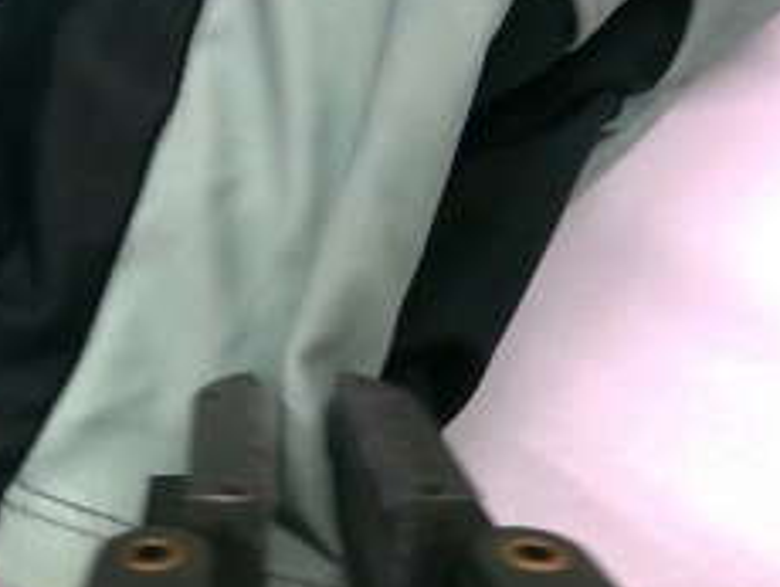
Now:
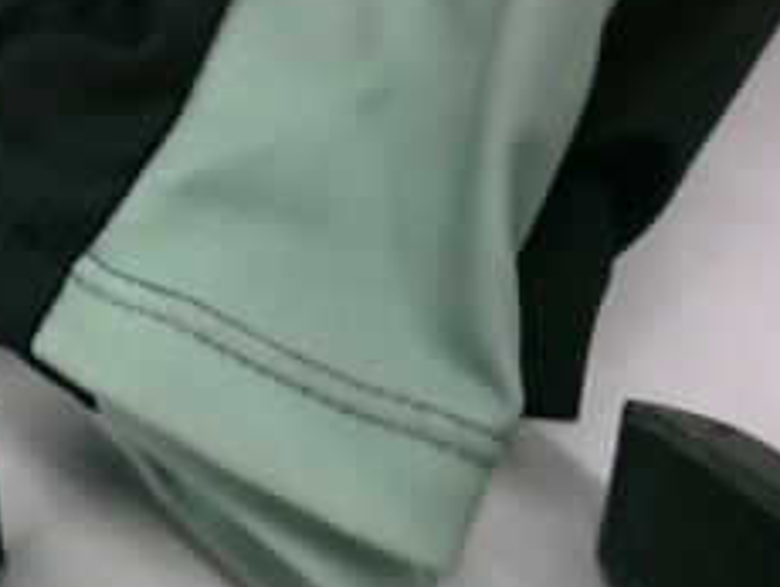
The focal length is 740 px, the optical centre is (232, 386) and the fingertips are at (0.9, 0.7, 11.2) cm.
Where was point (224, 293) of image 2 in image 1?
[130, 506]
